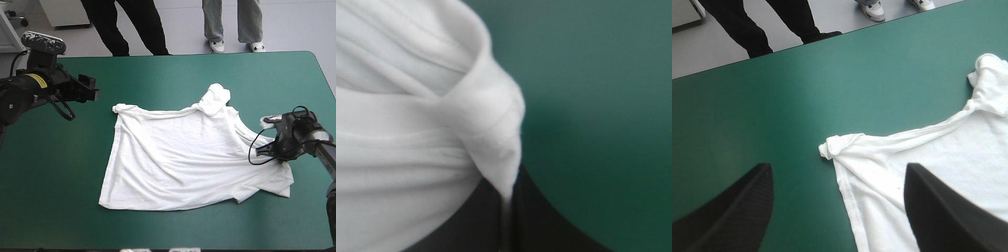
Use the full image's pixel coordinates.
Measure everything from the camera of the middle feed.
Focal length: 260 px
Would you say the T-shirt located at 415,131 sits under 190 mm away from the camera? True or false?
true
Give me the range from the camera to the spot at 477,141. Reply in plain English.
The z-distance from the camera to the spot at 477,141 is 120 mm.
Quick check: how far is the spot at 542,235 from the T-shirt located at 415,131? Reply in plain English.
The actual distance between the spot at 542,235 and the T-shirt located at 415,131 is close to 78 mm.
What margin of depth does the spot at 422,150 have over the spot at 542,235? Reply in plain English.
The extra depth of the spot at 422,150 over the spot at 542,235 is 55 mm.
Let me know the depth of the spot at 390,205. Reply in plain English.
Relative to the camera, the spot at 390,205 sits at a depth of 128 mm.
The spot at 360,125 — depth? Reply in plain English.
The camera depth at the spot at 360,125 is 117 mm.
How far does the camera sit from the spot at 424,45? Reply in plain English.
The spot at 424,45 lies at roughly 111 mm from the camera.
I need to know if the spot at 665,153 is closer than 300 mm to the camera. True or false?
true
